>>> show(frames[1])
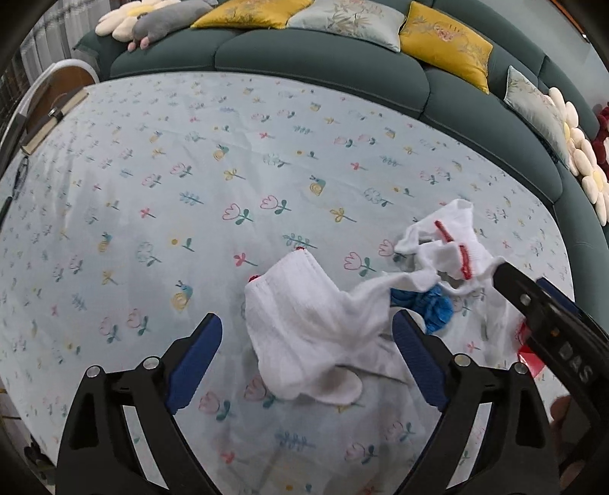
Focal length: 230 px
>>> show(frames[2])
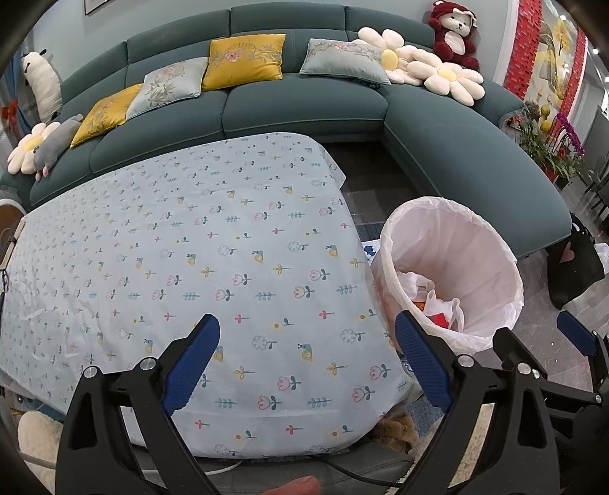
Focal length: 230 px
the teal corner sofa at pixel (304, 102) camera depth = 80 cm
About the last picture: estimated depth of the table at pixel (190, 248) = 31 cm
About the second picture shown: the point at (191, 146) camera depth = 80 cm
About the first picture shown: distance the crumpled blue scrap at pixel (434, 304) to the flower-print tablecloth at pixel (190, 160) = 23 cm
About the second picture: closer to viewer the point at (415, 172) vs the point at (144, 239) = The point at (144, 239)
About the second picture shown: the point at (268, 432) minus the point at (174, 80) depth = -60 cm
